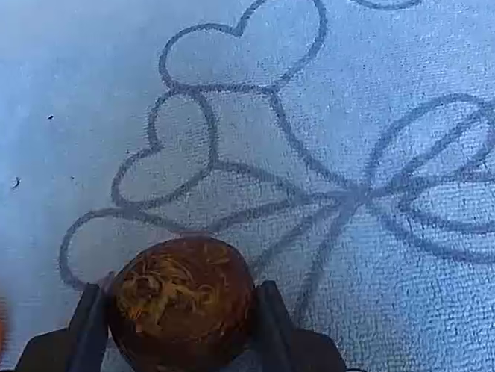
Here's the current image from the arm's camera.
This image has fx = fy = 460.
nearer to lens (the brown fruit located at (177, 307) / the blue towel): brown fruit
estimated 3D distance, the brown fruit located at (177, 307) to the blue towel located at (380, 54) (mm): 125
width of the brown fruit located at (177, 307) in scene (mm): 40
